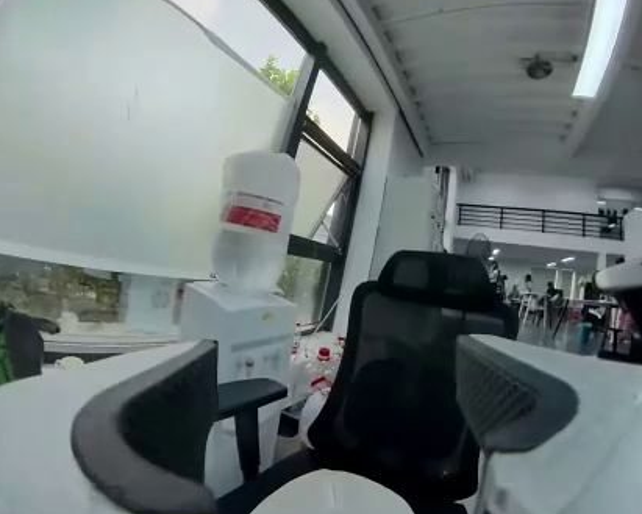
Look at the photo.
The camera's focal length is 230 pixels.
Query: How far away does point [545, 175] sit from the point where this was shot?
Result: 5228 millimetres
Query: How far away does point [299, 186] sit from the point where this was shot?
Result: 819 millimetres
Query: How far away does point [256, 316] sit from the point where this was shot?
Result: 676 millimetres
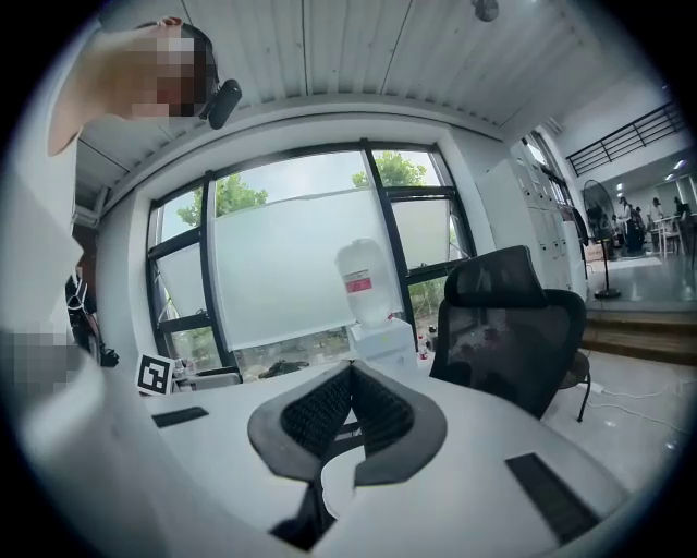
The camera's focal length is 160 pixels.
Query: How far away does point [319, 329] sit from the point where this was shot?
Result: 1372 millimetres
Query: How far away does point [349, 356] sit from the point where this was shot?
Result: 1434 millimetres
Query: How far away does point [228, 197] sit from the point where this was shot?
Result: 1322 millimetres
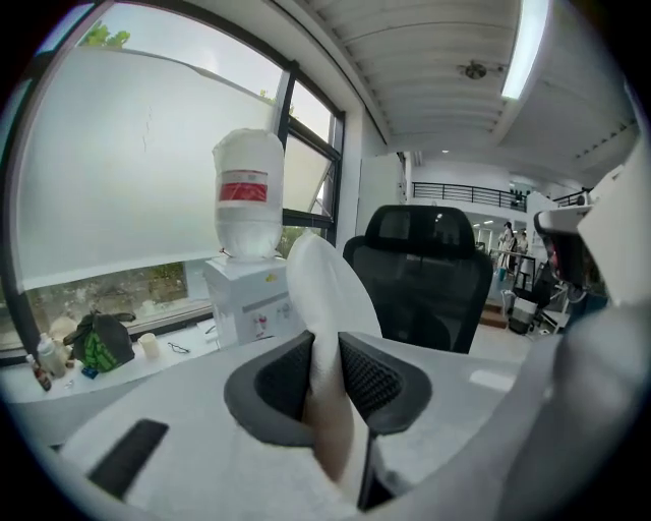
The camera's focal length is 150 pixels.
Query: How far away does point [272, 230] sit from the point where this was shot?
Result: 533 millimetres
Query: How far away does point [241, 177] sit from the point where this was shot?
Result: 416 millimetres
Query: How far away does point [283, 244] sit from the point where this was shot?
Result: 1413 millimetres
